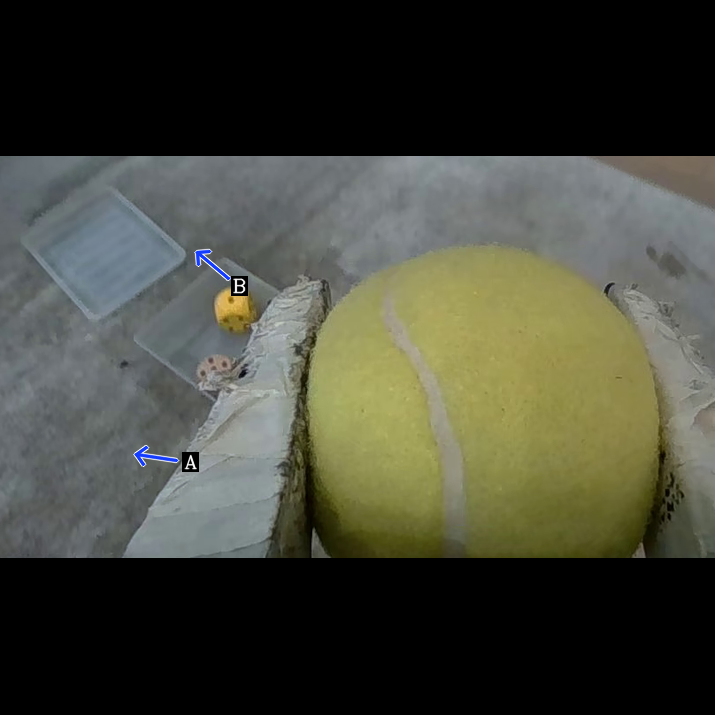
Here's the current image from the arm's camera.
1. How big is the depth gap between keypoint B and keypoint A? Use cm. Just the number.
18.8
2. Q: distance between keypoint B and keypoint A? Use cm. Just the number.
36.6
